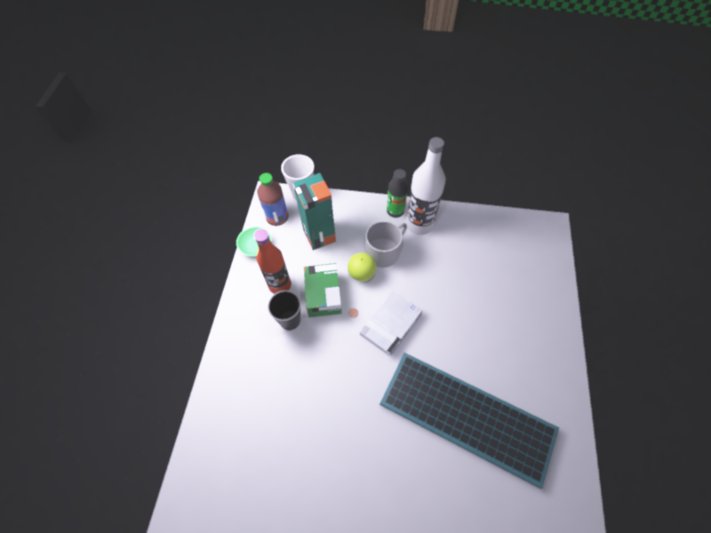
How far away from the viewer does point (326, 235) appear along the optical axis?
1107 mm

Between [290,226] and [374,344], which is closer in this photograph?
[374,344]

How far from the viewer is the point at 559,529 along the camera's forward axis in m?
0.83

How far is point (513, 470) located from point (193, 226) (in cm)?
176.9

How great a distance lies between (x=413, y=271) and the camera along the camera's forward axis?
1.11m

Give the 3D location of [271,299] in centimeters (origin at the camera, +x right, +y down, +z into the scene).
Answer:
(-19.0, 7.5, 97.7)

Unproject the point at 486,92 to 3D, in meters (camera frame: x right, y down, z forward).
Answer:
(0.770, -1.021, 2.534)

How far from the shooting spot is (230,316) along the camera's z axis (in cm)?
105.2

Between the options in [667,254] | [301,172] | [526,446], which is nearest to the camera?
[526,446]

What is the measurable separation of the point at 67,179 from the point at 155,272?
80.8 cm

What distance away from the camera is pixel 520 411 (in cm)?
92.3

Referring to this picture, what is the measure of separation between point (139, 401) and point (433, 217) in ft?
4.54

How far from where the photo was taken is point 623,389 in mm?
1704

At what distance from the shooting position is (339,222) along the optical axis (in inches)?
46.52

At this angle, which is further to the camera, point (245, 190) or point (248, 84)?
point (248, 84)

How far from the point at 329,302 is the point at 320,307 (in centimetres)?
2.4

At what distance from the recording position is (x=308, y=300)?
1009mm
